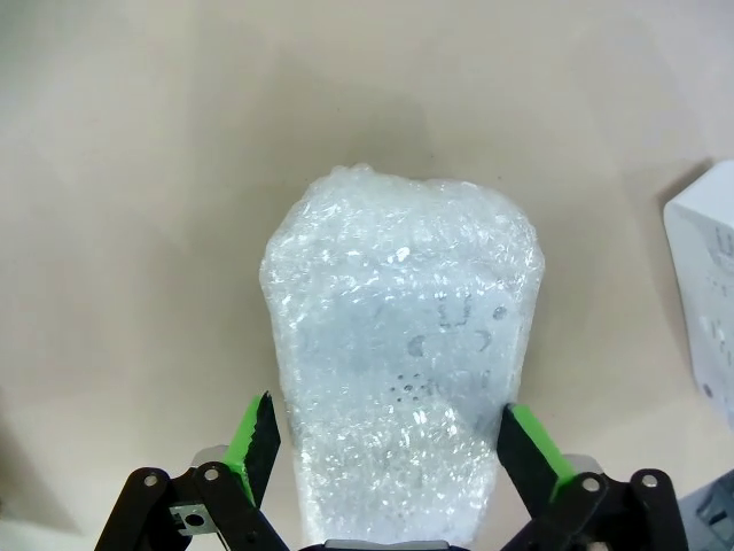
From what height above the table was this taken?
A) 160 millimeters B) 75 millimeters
A)

